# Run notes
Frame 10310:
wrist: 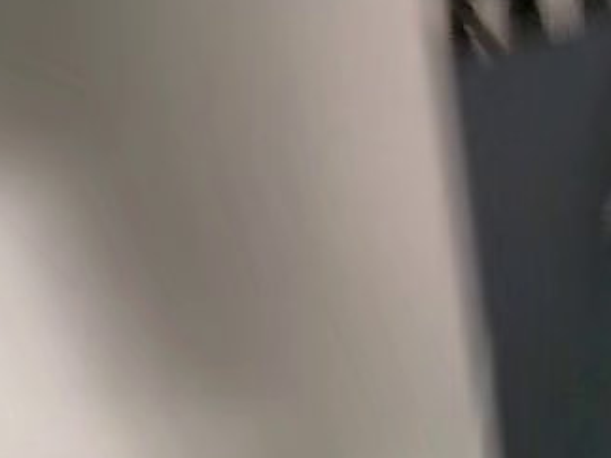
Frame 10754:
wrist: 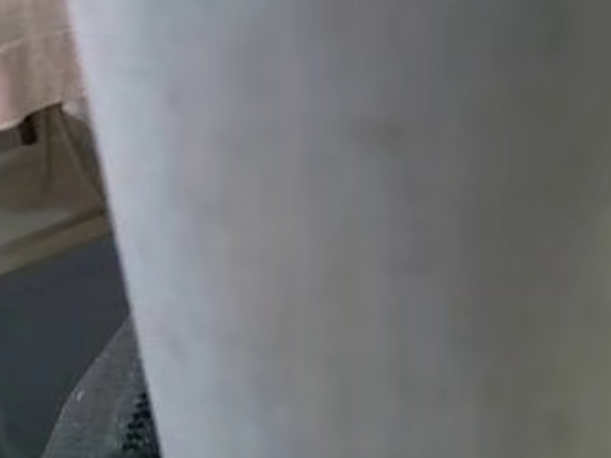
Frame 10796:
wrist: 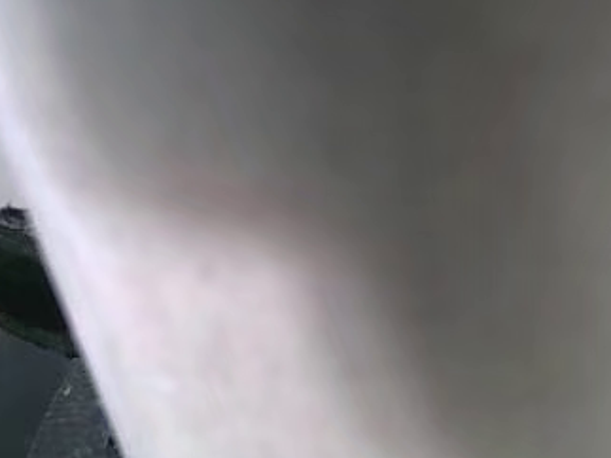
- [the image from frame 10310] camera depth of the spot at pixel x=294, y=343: 1.7 inches
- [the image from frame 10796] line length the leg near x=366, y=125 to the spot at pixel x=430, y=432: 0.9 inches
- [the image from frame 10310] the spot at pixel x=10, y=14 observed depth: 1.3 inches
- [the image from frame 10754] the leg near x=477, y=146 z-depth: 1.8 inches
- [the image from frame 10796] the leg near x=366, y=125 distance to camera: 1.7 inches
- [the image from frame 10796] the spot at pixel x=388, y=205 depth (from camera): 1.8 inches
